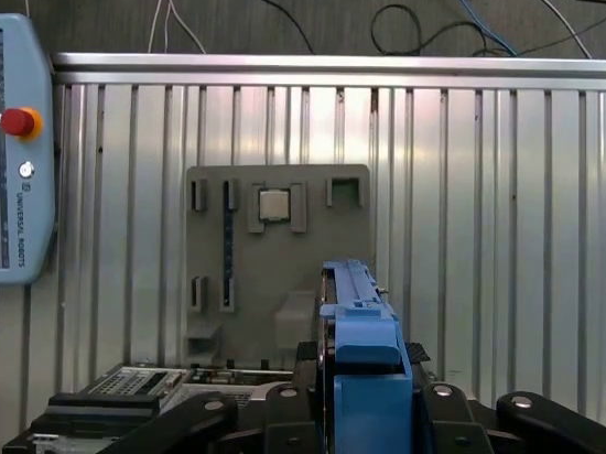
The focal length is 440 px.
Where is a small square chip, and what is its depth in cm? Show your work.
Pixel: (273, 205)
Edge pixels: (259, 205), (289, 205)
Size in pixels = 289 - 259 = 30 px
Actual size ≈ 3.3 cm
Depth = focal length × actual size / size in pixels = 440 × 3.3 / 30 = 48.4 cm
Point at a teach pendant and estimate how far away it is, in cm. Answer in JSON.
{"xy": [6, 157], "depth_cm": 47.0}
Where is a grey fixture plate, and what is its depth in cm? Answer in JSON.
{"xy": [276, 255], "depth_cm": 49.0}
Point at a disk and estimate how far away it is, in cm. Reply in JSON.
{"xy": [365, 344], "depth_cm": 12.5}
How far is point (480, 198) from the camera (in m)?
0.50
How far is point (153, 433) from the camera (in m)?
0.09
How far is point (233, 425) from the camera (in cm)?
10.6
